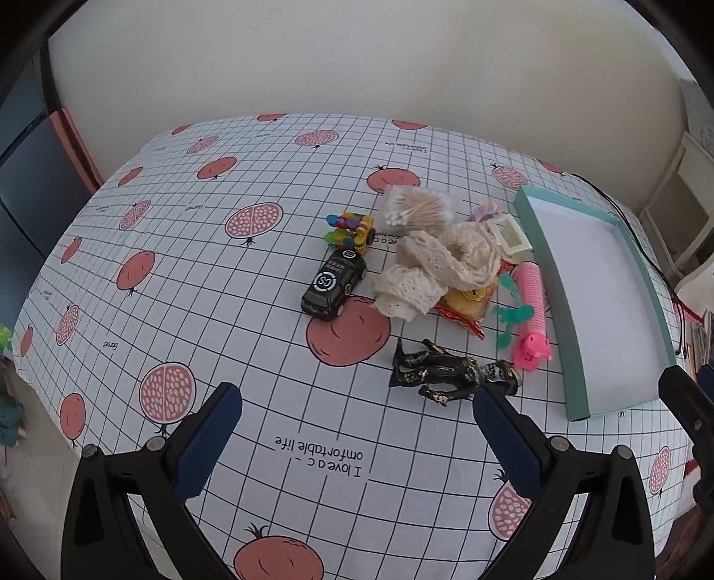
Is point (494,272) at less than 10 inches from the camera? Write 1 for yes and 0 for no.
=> 1
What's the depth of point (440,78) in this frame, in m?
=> Around 0.389 meters
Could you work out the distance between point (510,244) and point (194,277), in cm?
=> Around 34.3 centimeters
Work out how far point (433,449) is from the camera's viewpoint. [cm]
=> Around 18.1 centimeters
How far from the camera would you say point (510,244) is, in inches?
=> Around 9.9 inches
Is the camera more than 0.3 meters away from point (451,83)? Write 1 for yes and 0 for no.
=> 1
